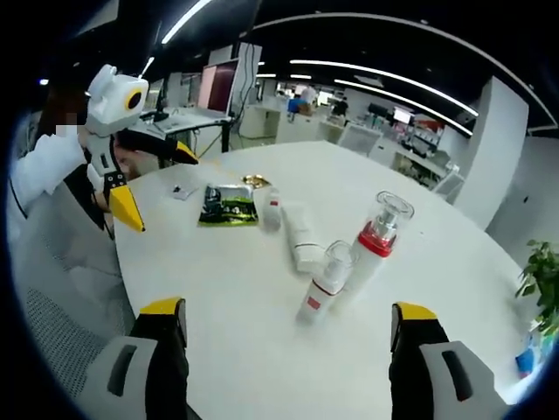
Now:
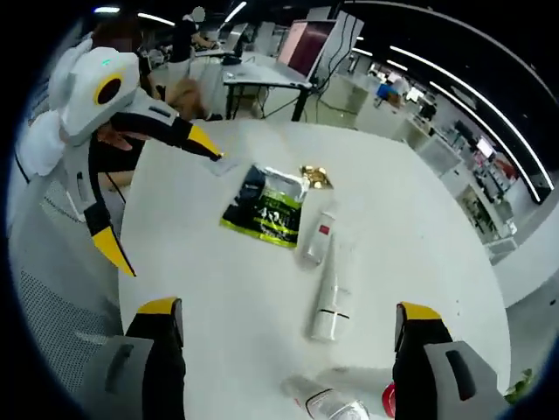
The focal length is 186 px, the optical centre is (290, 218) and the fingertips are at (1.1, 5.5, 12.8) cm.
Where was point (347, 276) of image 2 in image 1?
[304, 222]
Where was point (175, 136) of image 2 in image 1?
[166, 149]
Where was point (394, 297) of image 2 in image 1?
[350, 231]
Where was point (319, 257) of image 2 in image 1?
[277, 218]
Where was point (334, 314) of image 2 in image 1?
[305, 245]
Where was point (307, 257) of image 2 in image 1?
[268, 223]
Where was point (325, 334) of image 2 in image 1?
[305, 259]
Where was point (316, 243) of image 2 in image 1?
[271, 212]
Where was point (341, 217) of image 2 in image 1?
[284, 196]
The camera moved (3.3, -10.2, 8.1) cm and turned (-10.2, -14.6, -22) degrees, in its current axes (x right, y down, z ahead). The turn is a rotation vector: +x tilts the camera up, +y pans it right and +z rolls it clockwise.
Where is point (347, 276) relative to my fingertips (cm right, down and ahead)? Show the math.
Same point in image 1: (304, 222)
Lens distortion: small
With the camera's turn undone = (304, 222) rotated by (10.2, 14.6, 22) degrees = (357, 203)
Shift in y = 203 - 276 = -73 px
Pixels from centre = 203 - 218 = -15 px
Depth = (focal length × move down - pixels from centre × move ahead) / shift = (186 × (-10.2) - (-15) × 8.1) / (-73) = (-1897.2 - (-121.5)) / (-73) = -1775.7 / (-73) = 24.3 cm
Right of the camera ≈ 8.0 cm
Down from the camera ≈ 8.2 cm
From the fingertips = (right, down, depth) - fingertips = (8.0, 8.2, 24.3) - (1.1, 5.5, 12.8) = (6.9, 2.7, 11.5) cm
Would the fingertips close on that exact spot? no
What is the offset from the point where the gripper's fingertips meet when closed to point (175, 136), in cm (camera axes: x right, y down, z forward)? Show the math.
Same point in image 1: (166, 149)
Lens distortion: too large to triangulate
Depth ≈ 15.2 cm
Right of the camera ≈ -12.0 cm
Down from the camera ≈ -8.5 cm
From the fingertips = (right, down, depth) - fingertips = (-12.0, -8.5, 15.2) - (1.1, 5.5, 12.8) = (-13.1, -14.0, 2.4) cm
Would the fingertips close on that exact spot? no
